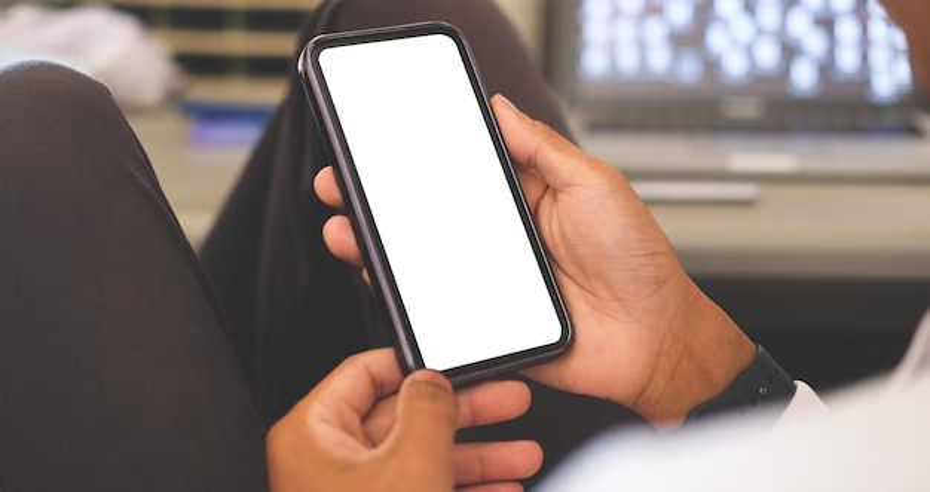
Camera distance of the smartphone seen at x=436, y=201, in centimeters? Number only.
67.3

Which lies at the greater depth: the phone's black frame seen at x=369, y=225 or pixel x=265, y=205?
pixel x=265, y=205

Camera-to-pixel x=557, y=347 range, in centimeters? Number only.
67.2

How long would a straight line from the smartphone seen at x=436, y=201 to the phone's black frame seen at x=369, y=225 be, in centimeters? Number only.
3.6

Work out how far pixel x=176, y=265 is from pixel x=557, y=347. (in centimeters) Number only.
15.9

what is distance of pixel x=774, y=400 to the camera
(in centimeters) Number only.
67.1

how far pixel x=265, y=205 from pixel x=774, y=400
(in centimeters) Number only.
31.5

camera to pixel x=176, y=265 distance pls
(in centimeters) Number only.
66.9

